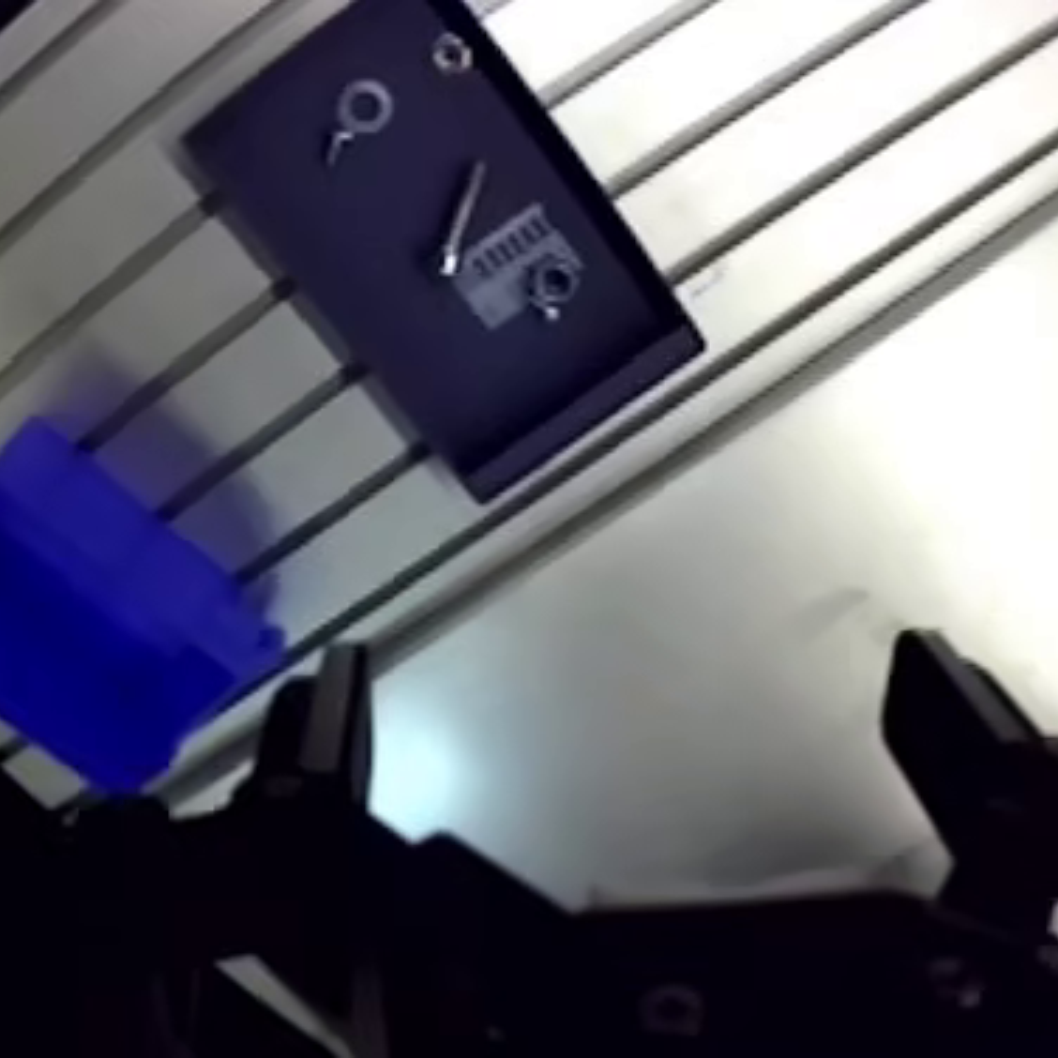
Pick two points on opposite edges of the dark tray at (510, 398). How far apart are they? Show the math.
Real size ≈ 13.2 cm
Opposite edges: (323, 330), (568, 145)
Apparent size = √((568 - 323)² + (330 - 145)²) = 307 px
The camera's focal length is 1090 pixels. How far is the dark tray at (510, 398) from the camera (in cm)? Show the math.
Distance = focal length × real size / apparent size = 1090 × 13.2 / 307 = 46.9 cm
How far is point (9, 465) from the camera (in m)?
0.436
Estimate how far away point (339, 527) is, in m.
0.521
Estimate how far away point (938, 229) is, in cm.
46.8
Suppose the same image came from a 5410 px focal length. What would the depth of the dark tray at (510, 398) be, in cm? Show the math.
Distance = focal length × real size / apparent size = 5410 × 13.2 / 307 = 232.6 cm
